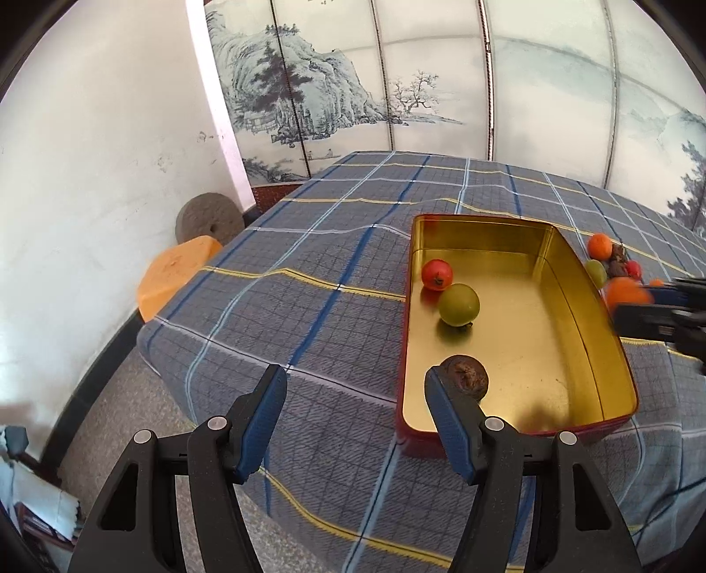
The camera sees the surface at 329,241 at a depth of 34 centimeters.
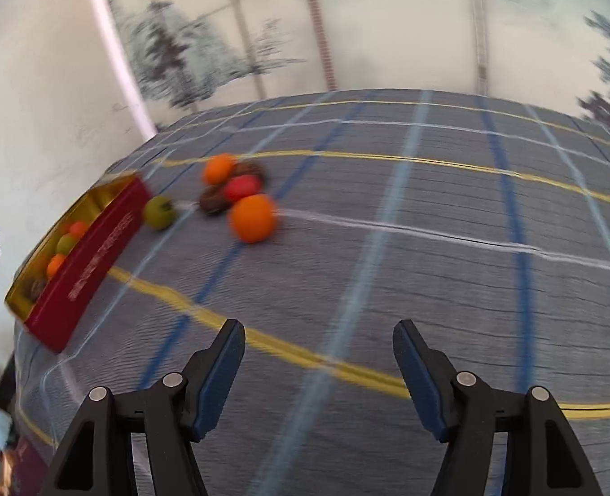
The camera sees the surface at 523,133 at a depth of 27 centimeters.
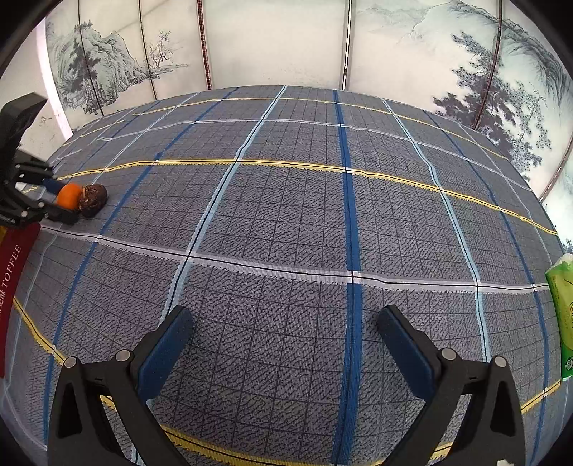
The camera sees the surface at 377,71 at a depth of 50 centimeters.
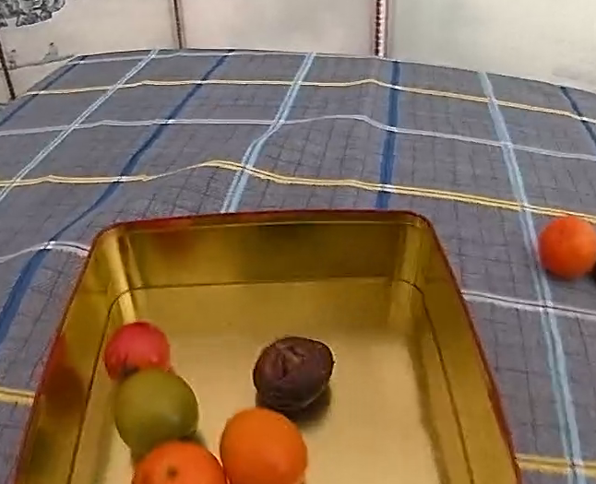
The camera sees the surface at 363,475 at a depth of 22 centimeters.
